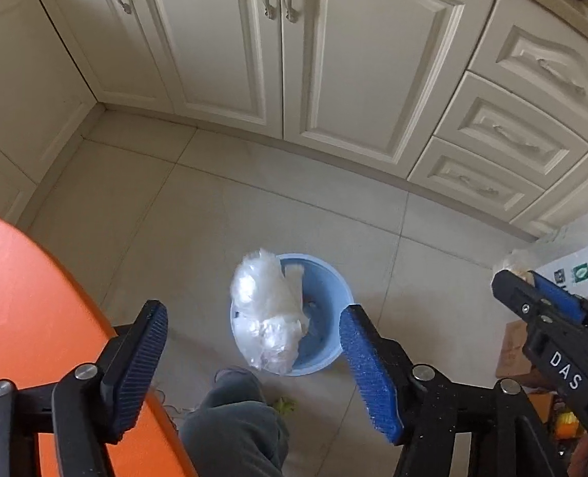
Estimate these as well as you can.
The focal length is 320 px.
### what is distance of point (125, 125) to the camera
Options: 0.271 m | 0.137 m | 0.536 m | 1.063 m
1.063 m

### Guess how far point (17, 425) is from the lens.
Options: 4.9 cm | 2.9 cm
4.9 cm

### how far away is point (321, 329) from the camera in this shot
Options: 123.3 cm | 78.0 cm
78.0 cm

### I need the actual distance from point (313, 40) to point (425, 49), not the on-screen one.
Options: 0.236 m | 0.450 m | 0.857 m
0.236 m

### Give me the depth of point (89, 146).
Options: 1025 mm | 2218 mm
1025 mm

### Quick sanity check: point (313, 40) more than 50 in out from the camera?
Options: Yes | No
No

